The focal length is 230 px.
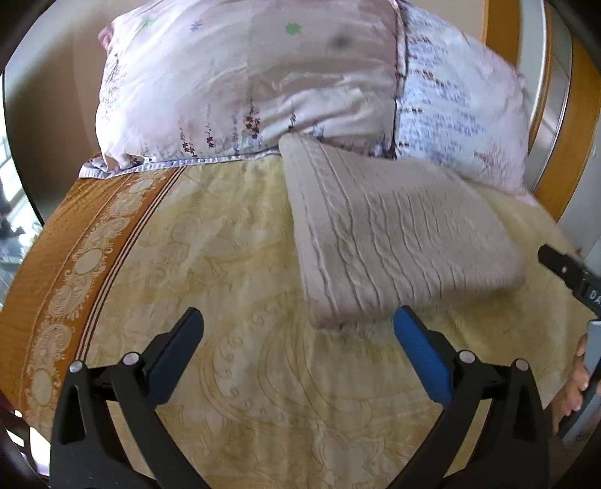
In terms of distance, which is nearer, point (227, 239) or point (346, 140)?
point (227, 239)

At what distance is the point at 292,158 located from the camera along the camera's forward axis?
0.224 meters

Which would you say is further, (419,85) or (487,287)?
(419,85)

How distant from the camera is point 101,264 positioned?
0.178 metres

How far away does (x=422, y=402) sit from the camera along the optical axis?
4.37 inches

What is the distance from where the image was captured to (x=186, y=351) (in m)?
0.086

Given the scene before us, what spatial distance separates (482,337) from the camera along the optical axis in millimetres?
146

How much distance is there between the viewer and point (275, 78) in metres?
0.255

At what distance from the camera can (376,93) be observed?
12.09 inches

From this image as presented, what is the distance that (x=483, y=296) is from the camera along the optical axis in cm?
15.0

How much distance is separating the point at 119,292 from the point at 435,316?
27.7cm

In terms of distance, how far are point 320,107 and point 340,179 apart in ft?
0.595

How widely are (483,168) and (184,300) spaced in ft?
1.680

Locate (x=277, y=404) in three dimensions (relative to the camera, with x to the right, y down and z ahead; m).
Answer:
(-0.013, 0.095, 0.115)

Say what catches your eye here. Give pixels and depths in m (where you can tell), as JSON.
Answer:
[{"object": "beige cable-knit sweater", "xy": [394, 240]}, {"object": "yellow bedspread", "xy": [233, 263], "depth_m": 0.192}]

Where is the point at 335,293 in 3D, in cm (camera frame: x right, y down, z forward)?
(2.2, 2.8, 13.4)

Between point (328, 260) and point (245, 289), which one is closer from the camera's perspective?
point (328, 260)

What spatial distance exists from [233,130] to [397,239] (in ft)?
0.849
